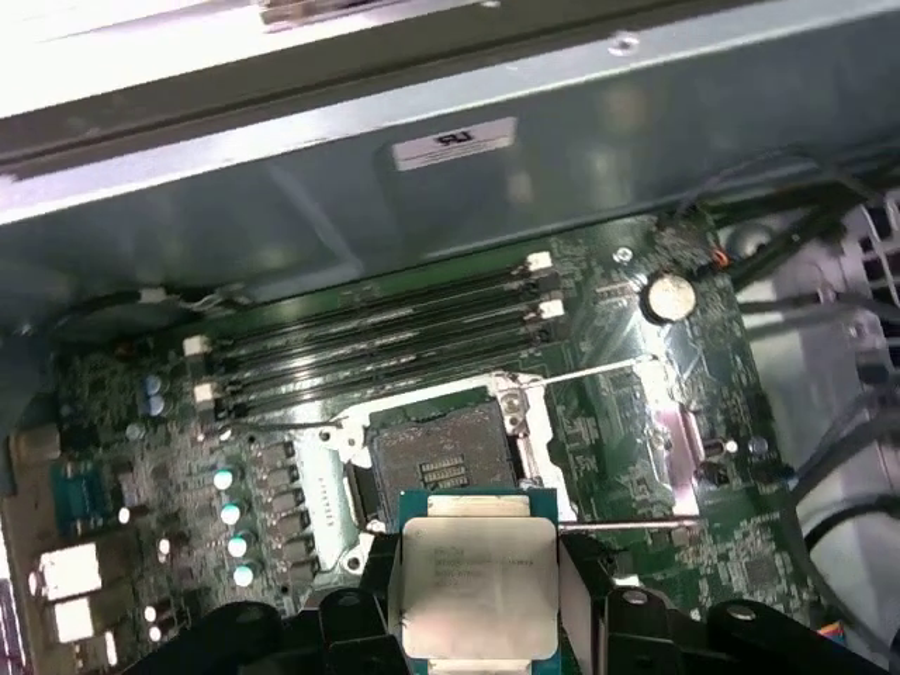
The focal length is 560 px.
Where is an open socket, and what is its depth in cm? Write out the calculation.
Position in the image: (433, 457)
Opposite edges: (378, 478), (506, 437)
Apparent size = √((506 − 378)² + (478 − 437)²) = 134 px
Physical size ≈ 5.7 cm
Depth = focal length × physical size ÷ apparent size = 560 × 5.7 ÷ 134 = 23.8 cm
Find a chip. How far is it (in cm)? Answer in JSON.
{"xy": [476, 584], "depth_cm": 15.2}
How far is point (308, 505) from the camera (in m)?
0.241
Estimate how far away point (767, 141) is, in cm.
19.3
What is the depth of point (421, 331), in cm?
24.5
